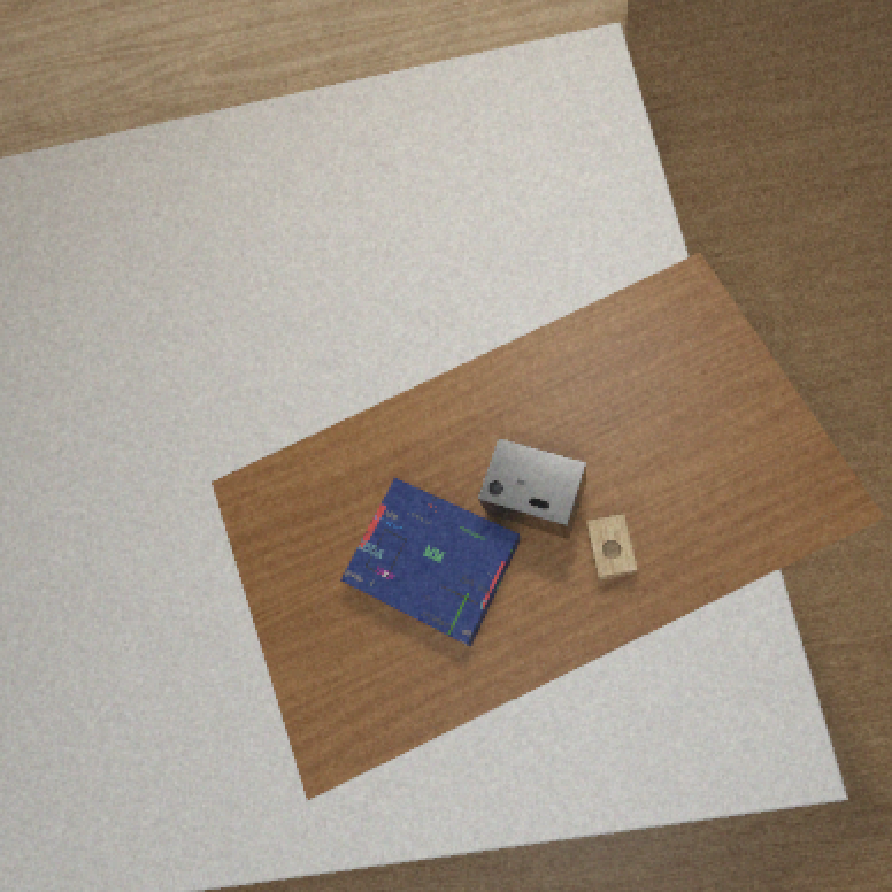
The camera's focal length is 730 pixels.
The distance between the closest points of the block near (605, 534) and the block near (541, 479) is 1.5 cm.
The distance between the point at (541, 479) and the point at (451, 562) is 13.9 cm.
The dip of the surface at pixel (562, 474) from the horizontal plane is 0 degrees.
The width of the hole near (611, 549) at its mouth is 2.1 cm.
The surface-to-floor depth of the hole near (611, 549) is 2.0 cm.
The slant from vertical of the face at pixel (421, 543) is 90 degrees.
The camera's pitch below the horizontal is 68 degrees.
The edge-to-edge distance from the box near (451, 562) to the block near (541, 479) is 1.0 cm.
